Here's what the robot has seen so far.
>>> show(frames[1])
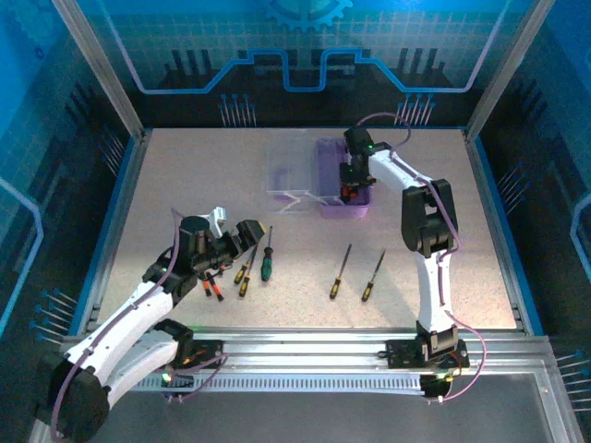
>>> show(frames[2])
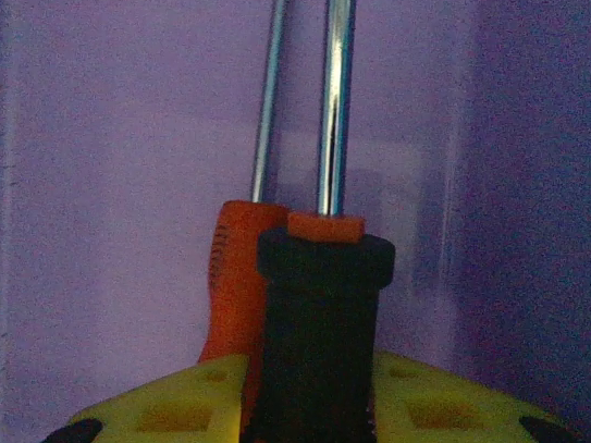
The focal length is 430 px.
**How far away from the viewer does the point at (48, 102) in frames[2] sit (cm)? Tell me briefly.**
12.9cm from the camera.

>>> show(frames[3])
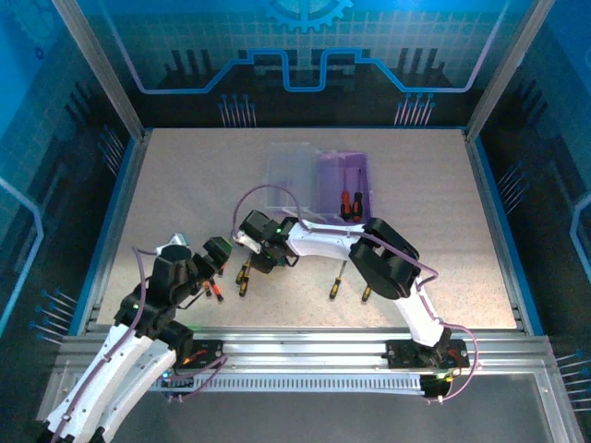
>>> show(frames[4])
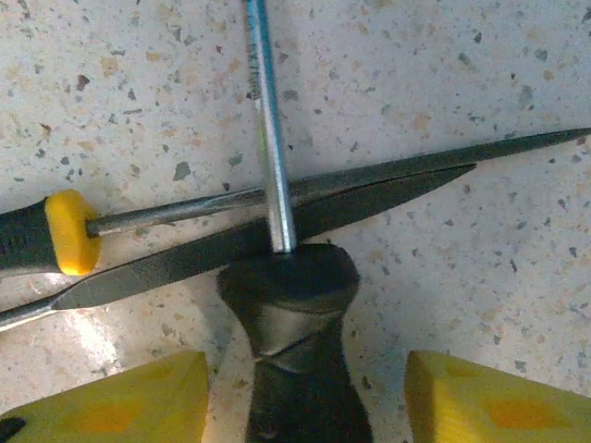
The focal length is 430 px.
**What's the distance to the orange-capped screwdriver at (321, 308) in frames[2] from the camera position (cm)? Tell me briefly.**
About 6.9cm.

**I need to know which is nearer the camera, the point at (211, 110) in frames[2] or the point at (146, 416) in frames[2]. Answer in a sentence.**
The point at (146, 416) in frames[2] is closer to the camera.

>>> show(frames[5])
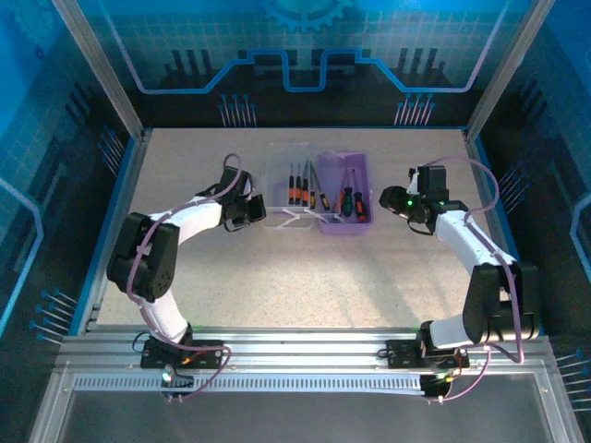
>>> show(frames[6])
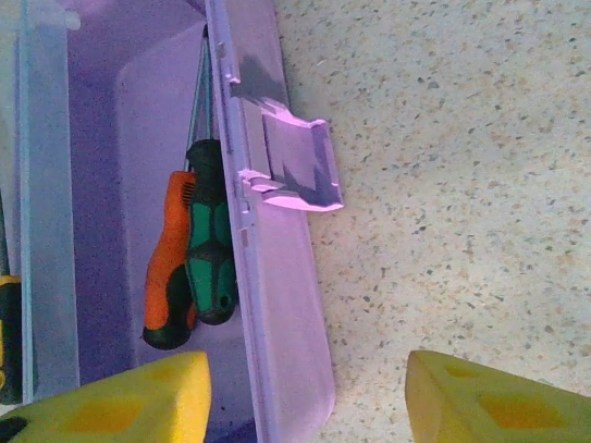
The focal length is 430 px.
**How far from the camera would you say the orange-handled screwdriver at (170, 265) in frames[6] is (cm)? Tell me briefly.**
Approximately 23.6cm.

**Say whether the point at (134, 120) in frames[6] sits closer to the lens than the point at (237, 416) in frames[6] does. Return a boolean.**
False

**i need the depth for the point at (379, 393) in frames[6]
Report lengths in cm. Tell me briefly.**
I'd estimate 19.9cm.

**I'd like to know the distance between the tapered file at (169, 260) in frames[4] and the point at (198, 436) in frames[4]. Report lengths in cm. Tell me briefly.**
~3.6cm

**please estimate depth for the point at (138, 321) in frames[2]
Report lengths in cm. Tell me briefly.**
I'd say 12.8cm.

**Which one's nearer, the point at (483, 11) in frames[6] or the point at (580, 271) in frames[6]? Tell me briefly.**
The point at (580, 271) in frames[6], it seems.

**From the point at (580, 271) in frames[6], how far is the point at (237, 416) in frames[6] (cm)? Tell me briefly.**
I get 18.1cm.

